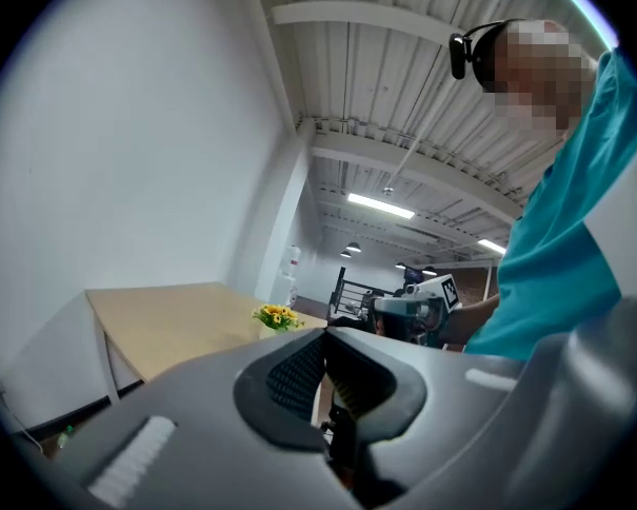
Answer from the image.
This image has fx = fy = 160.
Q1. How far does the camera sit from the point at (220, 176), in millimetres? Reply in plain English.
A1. Somewhere near 943 mm.

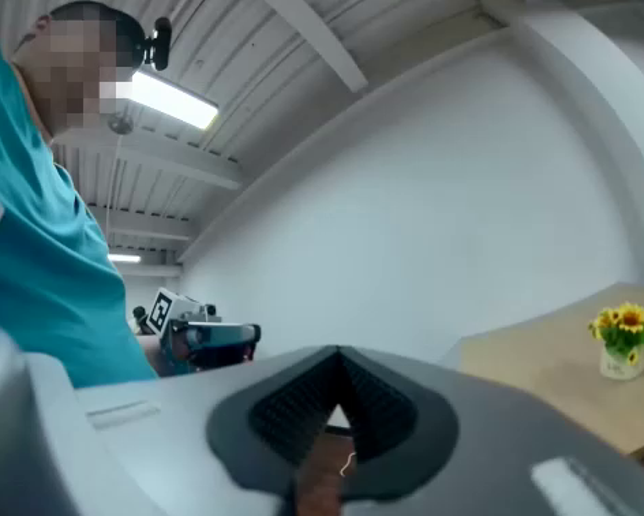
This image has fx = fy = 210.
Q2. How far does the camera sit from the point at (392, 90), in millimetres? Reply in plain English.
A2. Somewhere near 1282 mm.

